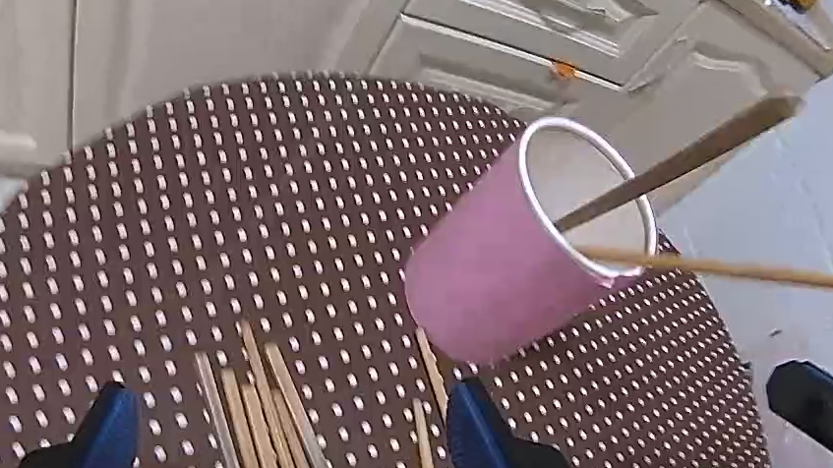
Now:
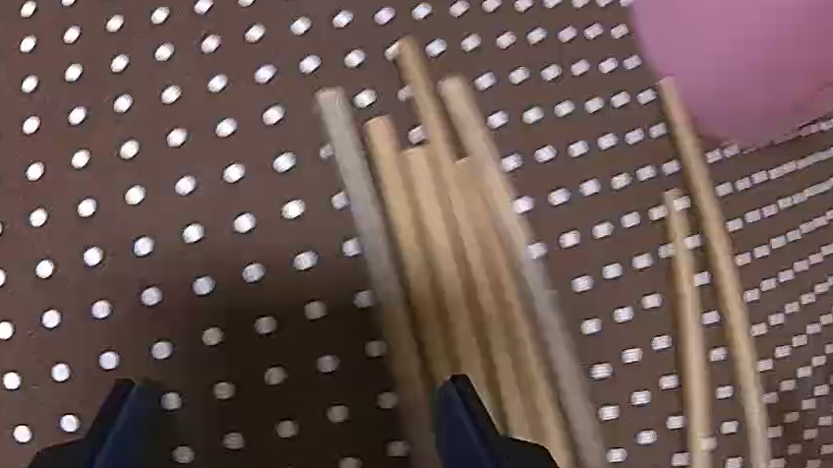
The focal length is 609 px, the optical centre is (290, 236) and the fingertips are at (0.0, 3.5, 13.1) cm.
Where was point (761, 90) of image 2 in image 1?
[482, 339]
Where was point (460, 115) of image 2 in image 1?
[277, 366]
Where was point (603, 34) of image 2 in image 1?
[381, 301]
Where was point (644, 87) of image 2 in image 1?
[408, 335]
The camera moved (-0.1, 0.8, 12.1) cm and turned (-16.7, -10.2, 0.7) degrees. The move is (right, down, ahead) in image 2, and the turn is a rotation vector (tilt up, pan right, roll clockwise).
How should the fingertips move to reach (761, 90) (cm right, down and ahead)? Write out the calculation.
Same point in image 1: (482, 339)
Lens distortion: too large to triangulate
Depth ≈ 13.6 cm
Right of the camera ≈ 13.9 cm
Down from the camera ≈ -4.3 cm
Offset = (right, down, depth) - fingertips = (13.9, -4.3, 13.6) - (0.0, 3.5, 13.1) = (13.9, -7.8, 0.5) cm
Would the fingertips close on that exact spot? no
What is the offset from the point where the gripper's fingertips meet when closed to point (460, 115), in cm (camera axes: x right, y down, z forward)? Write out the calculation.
Same point in image 1: (277, 366)
Lens distortion: too large to triangulate
Depth ≈ 14.7 cm
Right of the camera ≈ 4.3 cm
Down from the camera ≈ -3.1 cm
Offset = (right, down, depth) - fingertips = (4.3, -3.1, 14.7) - (0.0, 3.5, 13.1) = (4.3, -6.6, 1.6) cm
Would the fingertips close on that exact spot? no
